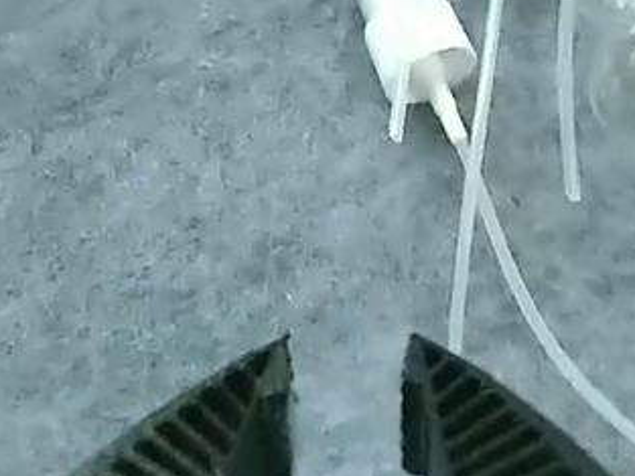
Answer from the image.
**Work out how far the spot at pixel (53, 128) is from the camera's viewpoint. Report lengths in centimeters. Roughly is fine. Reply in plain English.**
In camera coordinates, the spot at pixel (53, 128) has a depth of 26cm.

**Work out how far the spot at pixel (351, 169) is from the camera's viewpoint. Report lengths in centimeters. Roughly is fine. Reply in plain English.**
In camera coordinates, the spot at pixel (351, 169) has a depth of 23cm.

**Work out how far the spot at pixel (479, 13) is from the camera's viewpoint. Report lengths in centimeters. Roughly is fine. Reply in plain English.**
In camera coordinates, the spot at pixel (479, 13) has a depth of 22cm.

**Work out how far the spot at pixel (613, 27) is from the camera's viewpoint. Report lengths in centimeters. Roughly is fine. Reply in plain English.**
In camera coordinates, the spot at pixel (613, 27) has a depth of 21cm.

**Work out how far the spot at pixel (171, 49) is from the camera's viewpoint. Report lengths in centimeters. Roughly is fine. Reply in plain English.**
In camera coordinates, the spot at pixel (171, 49) has a depth of 25cm.

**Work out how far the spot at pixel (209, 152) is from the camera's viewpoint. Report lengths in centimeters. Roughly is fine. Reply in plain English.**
In camera coordinates, the spot at pixel (209, 152) has a depth of 24cm.

